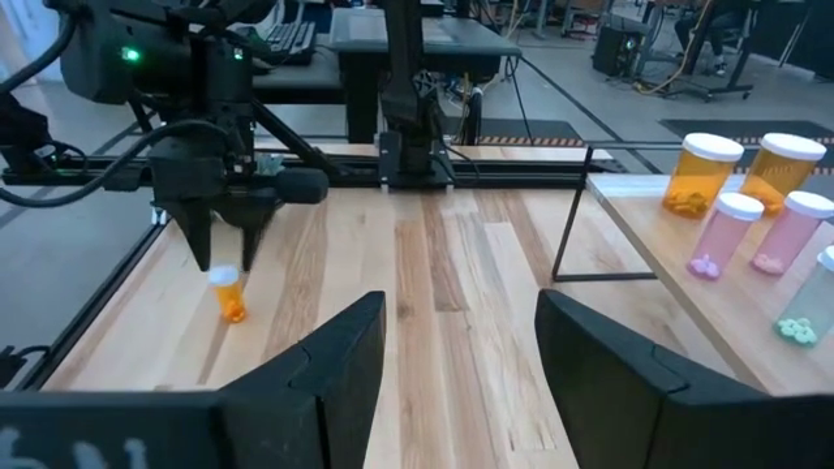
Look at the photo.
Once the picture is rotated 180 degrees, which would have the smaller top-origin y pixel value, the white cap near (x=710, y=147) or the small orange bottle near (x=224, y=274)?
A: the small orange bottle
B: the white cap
A
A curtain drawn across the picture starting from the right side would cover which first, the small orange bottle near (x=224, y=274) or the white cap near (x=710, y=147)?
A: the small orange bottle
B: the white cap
B
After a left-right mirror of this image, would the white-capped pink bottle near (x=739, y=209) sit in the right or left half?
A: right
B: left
B
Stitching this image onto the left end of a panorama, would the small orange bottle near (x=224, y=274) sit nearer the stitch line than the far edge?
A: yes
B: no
B
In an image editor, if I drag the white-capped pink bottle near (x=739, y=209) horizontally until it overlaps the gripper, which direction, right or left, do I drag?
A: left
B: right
A
